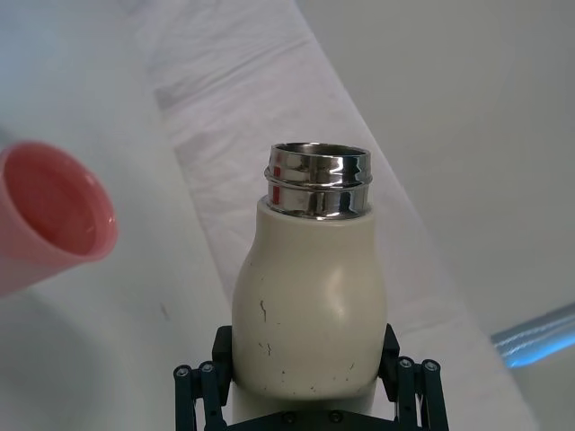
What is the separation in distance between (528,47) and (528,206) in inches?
12.94

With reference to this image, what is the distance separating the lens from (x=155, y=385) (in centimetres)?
29.4

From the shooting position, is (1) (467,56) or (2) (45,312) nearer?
(2) (45,312)

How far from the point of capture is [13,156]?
16.4 centimetres

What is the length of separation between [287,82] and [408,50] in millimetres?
303

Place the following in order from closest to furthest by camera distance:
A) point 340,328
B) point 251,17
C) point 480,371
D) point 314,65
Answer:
point 340,328 < point 480,371 < point 314,65 < point 251,17

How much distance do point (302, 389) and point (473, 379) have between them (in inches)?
16.78

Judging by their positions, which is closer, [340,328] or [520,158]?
[340,328]

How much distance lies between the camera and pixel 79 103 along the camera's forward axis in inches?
15.39

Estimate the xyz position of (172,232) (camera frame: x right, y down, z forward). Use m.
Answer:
(-0.151, 0.014, 0.449)

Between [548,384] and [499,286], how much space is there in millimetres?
183

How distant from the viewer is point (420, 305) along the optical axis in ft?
1.63

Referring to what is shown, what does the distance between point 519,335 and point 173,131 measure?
74.6 centimetres

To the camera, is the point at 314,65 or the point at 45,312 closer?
the point at 45,312

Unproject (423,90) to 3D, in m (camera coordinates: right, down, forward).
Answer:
(0.291, -0.286, 0.769)

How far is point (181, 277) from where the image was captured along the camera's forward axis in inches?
16.48

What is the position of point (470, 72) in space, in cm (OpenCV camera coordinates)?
(38.7, -32.1, 75.6)

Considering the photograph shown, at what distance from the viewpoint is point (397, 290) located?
1.669 ft

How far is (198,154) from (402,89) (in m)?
0.47

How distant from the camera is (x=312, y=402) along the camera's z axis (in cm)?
14.2

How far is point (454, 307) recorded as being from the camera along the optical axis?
487 mm

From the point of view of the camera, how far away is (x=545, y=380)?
24.82 inches

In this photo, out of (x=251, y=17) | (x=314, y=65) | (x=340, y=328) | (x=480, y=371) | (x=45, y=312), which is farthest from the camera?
(x=251, y=17)
